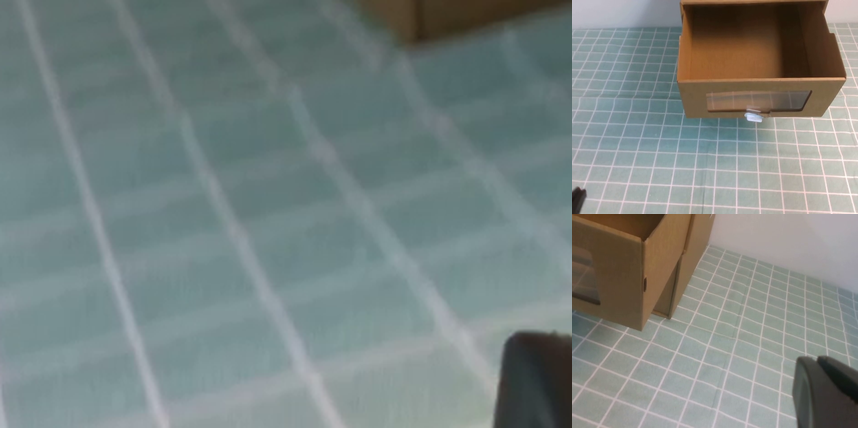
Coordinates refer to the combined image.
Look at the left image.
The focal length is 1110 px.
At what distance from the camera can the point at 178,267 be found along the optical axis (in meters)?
0.406

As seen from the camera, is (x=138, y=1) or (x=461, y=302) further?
(x=138, y=1)

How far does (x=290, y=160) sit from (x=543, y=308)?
0.128 m

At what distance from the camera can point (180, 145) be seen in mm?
472

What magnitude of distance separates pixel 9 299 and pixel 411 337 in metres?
0.146

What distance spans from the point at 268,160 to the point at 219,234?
2.00 inches

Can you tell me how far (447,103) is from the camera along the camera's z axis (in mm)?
475

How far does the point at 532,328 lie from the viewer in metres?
0.362

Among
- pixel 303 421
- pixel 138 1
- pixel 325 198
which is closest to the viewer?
pixel 303 421

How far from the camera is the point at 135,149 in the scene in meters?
0.474

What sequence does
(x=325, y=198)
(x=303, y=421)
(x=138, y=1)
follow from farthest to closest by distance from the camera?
(x=138, y=1), (x=325, y=198), (x=303, y=421)

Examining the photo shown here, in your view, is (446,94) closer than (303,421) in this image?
No

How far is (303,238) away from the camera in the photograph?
0.413m

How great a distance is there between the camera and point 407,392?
0.345 meters

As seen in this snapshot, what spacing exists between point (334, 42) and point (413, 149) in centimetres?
10.3

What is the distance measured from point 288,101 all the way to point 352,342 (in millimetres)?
155

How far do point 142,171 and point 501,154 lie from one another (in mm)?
143

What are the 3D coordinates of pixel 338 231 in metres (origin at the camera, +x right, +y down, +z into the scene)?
(0.019, 0.006, 0.413)

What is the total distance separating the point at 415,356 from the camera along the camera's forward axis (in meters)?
0.358

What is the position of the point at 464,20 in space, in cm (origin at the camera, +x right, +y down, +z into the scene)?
(8.0, -8.8, 51.4)

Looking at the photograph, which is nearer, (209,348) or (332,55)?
(209,348)

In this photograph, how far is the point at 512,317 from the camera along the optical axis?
1.205 ft

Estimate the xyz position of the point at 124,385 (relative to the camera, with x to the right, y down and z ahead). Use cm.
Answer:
(-5.2, 5.6, 35.9)
